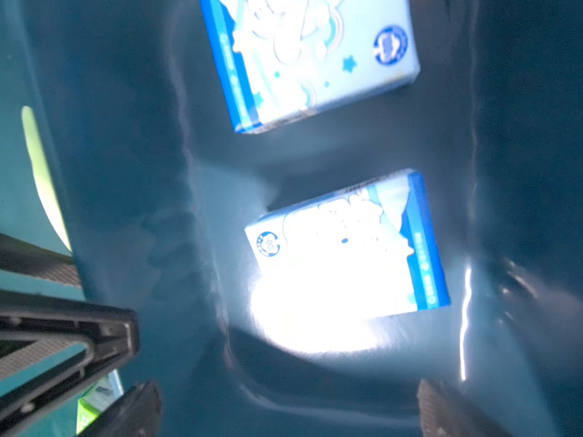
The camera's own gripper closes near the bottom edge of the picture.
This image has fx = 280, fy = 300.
How far do the arm's fingertips sit from the light-blue pack at (302, 55) (inches)? Just the number.

4.6

